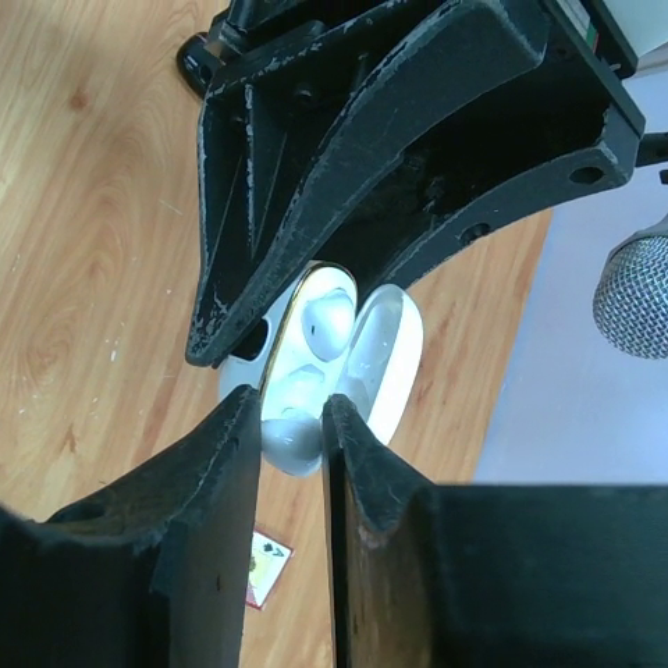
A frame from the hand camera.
Would lining up on the microphone mean heading right? Yes or no?
Yes.
Sideways move to line up with the white charging case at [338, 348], please. Use mm. Count right as positive.
+12
With 40 millimetres more along my pointing direction, would I still be short of the microphone? Yes or no?
Yes.
Along the approach axis, how far is the white charging case ahead of the jaws (mm)?
16
